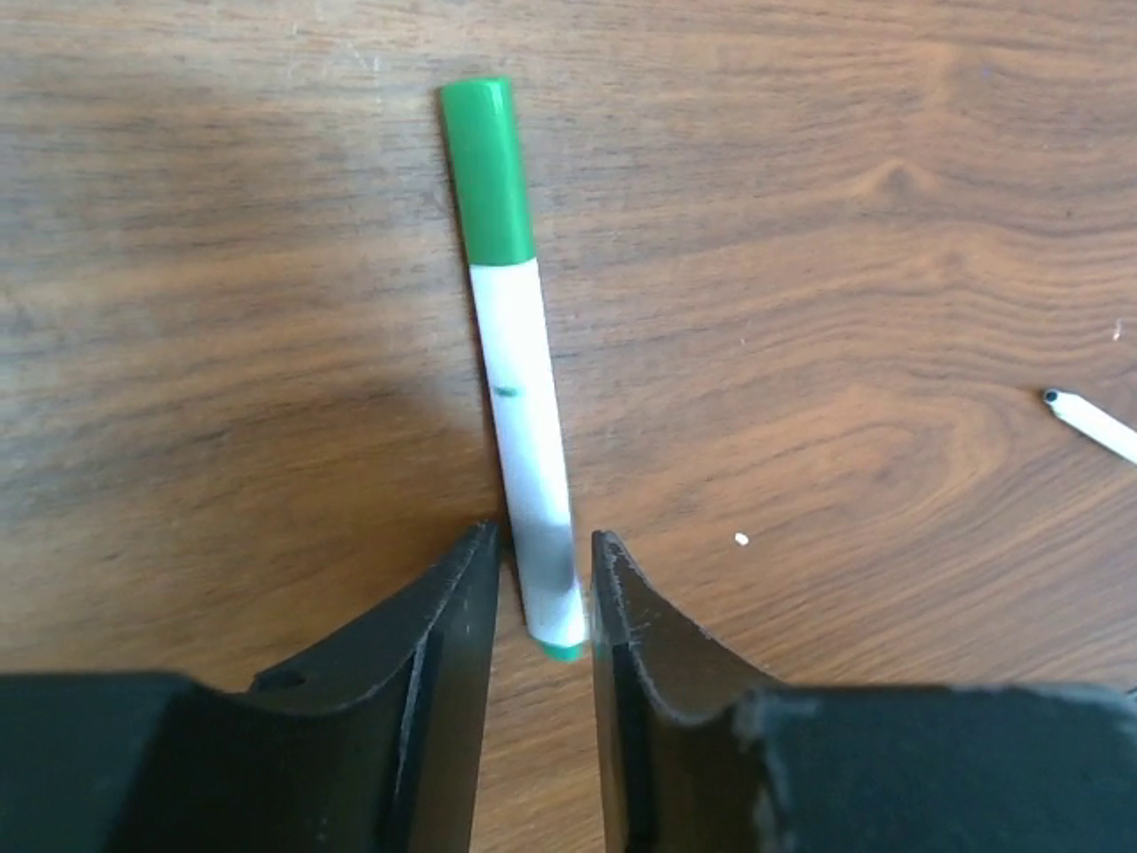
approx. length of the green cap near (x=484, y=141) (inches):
1.2
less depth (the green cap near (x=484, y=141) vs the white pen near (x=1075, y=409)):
green cap
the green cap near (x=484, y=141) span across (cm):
1.2
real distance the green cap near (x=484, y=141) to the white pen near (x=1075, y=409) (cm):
22.3
